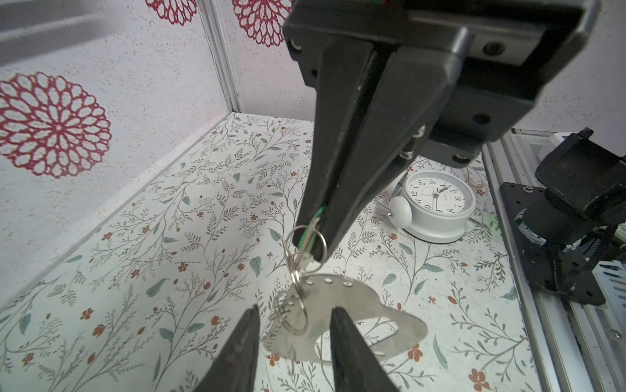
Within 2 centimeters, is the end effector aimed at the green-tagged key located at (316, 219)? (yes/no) No.
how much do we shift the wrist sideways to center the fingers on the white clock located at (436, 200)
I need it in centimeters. Right by 23 centimeters.
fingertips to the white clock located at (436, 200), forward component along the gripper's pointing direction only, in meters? 0.24 meters.
